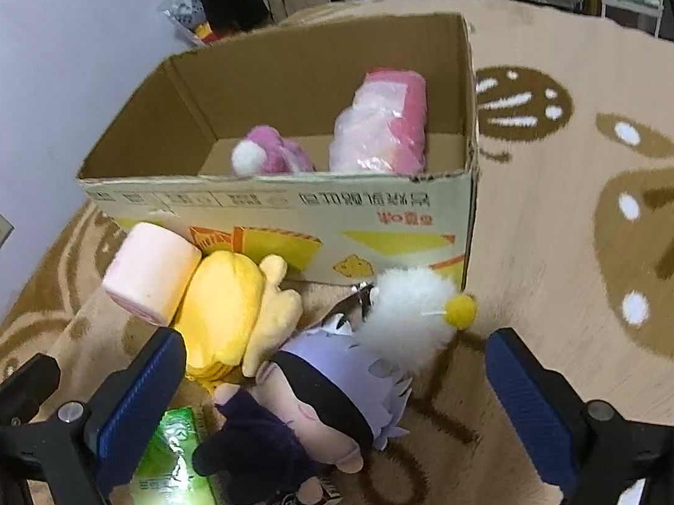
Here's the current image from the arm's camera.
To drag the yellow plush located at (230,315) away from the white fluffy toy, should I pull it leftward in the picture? yes
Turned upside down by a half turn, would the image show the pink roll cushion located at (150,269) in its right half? yes
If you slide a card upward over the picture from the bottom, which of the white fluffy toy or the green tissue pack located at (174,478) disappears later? the white fluffy toy
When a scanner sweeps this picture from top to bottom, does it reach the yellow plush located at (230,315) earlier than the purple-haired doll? yes
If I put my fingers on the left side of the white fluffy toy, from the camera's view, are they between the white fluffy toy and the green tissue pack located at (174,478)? yes
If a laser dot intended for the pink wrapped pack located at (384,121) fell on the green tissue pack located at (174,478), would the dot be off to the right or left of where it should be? left
